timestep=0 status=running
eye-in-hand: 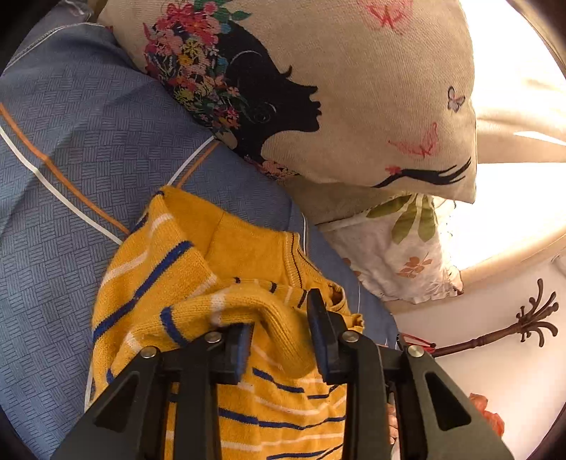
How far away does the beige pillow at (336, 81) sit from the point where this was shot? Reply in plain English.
The z-distance from the camera to the beige pillow at (336, 81) is 10.2 cm.
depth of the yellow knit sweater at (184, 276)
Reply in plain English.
Relative to the camera, the yellow knit sweater at (184, 276) sits at a depth of 9.7 cm.
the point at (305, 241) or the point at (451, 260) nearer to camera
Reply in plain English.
Of the point at (305, 241) and the point at (451, 260), the one in front from the camera's view is the point at (305, 241).
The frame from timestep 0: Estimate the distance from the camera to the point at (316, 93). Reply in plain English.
Looking through the camera, the point at (316, 93) is about 11.5 cm away.
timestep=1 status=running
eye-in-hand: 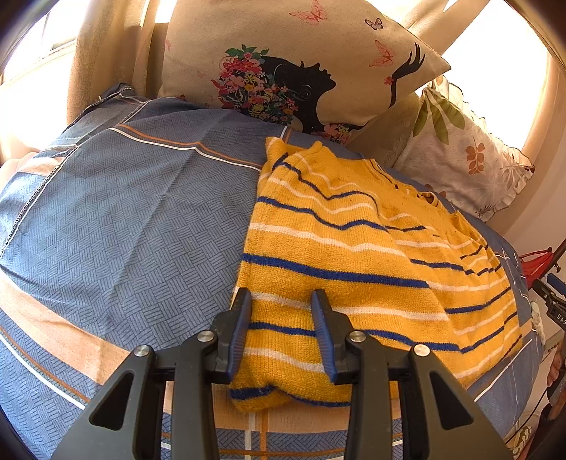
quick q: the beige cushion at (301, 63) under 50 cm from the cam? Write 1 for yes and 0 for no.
1
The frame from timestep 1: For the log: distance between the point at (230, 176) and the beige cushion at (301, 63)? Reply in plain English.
A string stretched from the point at (230, 176) to the beige cushion at (301, 63) would measure 16.8 cm.
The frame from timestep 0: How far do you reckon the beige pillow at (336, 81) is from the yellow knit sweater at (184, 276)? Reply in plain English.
distance from the beige pillow at (336, 81) to the yellow knit sweater at (184, 276) is roughly 13.7 cm
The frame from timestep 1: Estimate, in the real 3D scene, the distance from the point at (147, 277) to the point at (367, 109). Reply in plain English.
The straight-line distance between the point at (147, 277) and the point at (367, 109) is 34.0 cm.
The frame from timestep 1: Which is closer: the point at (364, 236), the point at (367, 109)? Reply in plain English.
Between the point at (364, 236) and the point at (367, 109), the one closer to the camera is the point at (364, 236).
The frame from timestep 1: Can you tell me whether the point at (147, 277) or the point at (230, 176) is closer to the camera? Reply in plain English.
Of the point at (147, 277) and the point at (230, 176), the shallower in depth is the point at (147, 277).
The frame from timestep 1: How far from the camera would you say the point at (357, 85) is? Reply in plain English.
The point at (357, 85) lies at roughly 22.6 cm from the camera.
